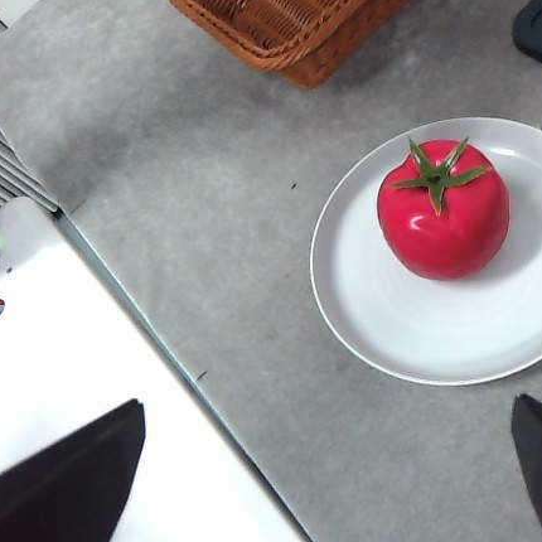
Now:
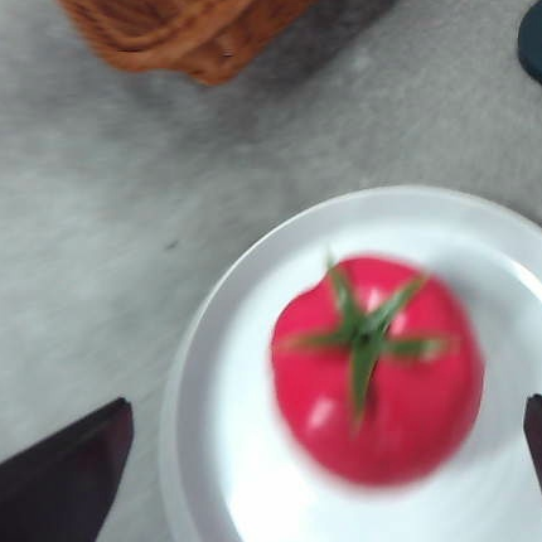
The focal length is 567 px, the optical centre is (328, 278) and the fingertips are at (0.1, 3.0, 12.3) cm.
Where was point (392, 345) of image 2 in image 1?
[453, 178]
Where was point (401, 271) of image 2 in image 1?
[453, 142]
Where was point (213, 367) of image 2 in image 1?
[335, 242]
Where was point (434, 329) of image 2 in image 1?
[476, 165]
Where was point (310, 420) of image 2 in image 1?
[411, 227]
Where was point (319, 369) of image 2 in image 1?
[411, 199]
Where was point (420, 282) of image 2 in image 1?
[465, 144]
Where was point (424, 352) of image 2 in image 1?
[471, 176]
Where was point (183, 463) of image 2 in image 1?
[324, 295]
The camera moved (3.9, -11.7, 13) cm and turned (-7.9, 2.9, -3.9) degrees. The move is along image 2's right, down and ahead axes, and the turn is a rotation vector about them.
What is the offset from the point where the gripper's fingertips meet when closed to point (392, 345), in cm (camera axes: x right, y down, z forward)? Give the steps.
In image 1: (453, 178)
Lens distortion: small
Without the rotation = (453, 178) rotated by (7.9, -2.9, 3.9) degrees = (436, 104)
Disparity in y = 104 - 345 = -241 px
Pixels from centre = 104 - 278 = -174 px
Depth = (focal length * move down - pixels from centre * move ahead) / disparity = (567 * (-11.7) - (-174) * 13) / (-241) = (-6633.9 - (-2262)) / (-241) = -4371.9 / (-241) = 18.1 cm
Right of the camera = (x - centre x) * depth / focal length = (392 - 328) * 18.1 / 567 = 2.0 cm
Down from the camera = (y - centre y) * depth / focal length = (345 - 278) * 18.1 / 567 = 2.1 cm
Offset = (right, down, depth) - fingertips = (2.0, 2.1, 18.1) - (0.1, 3.0, 12.3) = (1.9, -0.9, 5.8) cm
Between the fingers? no
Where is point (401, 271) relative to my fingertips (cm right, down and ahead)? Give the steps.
In image 1: (453, 142)
Lens distortion: small
Without the rotation = (453, 142) rotated by (7.9, -2.9, 3.9) degrees = (440, 66)
Disparity in y = 66 - 271 = -205 px
Pixels from centre = 66 - 278 = -212 px
Depth = (focal length * move down - pixels from centre * move ahead) / disparity = (567 * (-11.7) - (-212) * 13) / (-205) = (-6633.9 - (-2756)) / (-205) = -3877.9 / (-205) = 18.9 cm
Right of the camera = (x - centre x) * depth / focal length = (401 - 328) * 18.9 / 567 = 2.4 cm
Down from the camera = (y - centre y) * depth / focal length = (271 - 278) * 18.9 / 567 = -0.2 cm
Offset = (right, down, depth) - fingertips = (2.4, -0.2, 18.9) - (0.1, 3.0, 12.3) = (2.3, -3.2, 6.6) cm
Between the fingers? no
